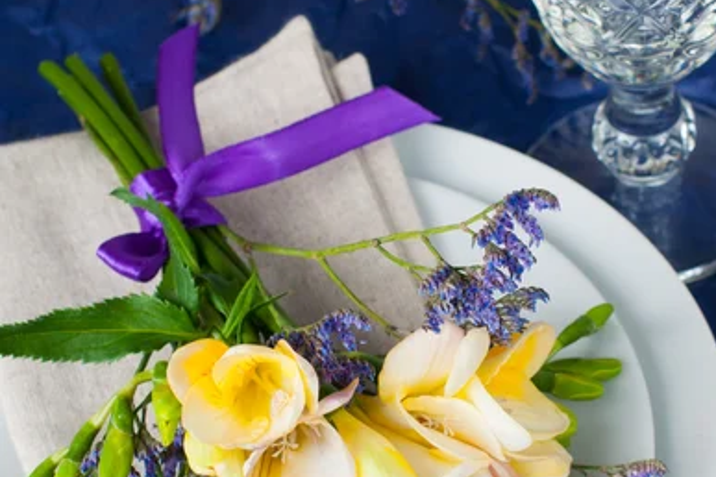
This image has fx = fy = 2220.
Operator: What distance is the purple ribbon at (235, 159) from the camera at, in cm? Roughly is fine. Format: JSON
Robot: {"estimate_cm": 64}
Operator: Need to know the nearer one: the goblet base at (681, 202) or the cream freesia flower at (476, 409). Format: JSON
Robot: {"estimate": "cream freesia flower"}
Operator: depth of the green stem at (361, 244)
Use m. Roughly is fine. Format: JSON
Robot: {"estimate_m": 0.56}
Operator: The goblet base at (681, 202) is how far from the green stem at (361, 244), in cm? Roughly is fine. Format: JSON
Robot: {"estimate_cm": 17}
